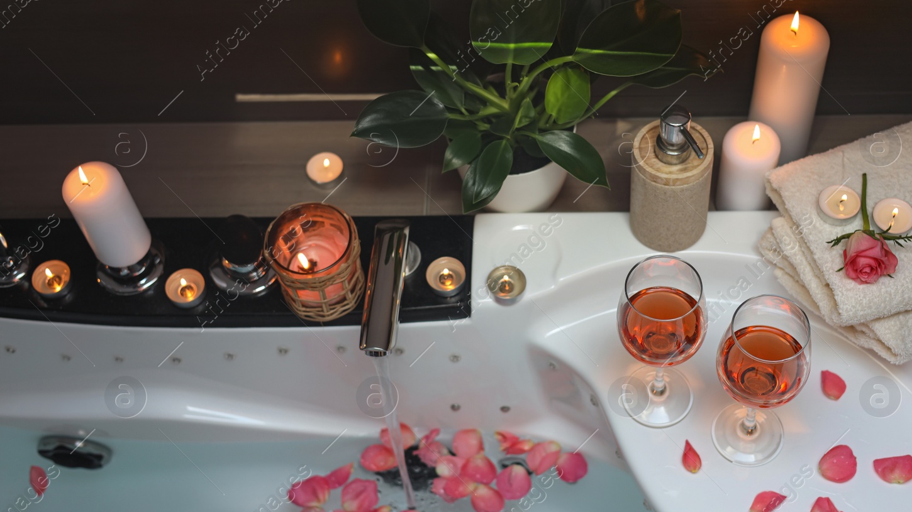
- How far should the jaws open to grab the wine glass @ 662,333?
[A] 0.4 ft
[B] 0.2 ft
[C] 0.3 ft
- [C]
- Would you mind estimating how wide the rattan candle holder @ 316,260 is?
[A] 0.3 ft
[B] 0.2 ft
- [A]
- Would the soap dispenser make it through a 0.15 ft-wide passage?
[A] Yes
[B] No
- [B]
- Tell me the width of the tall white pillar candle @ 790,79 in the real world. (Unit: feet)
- 0.2 ft
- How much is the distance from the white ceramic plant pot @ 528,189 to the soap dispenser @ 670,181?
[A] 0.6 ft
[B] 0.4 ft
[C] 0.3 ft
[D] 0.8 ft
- [A]
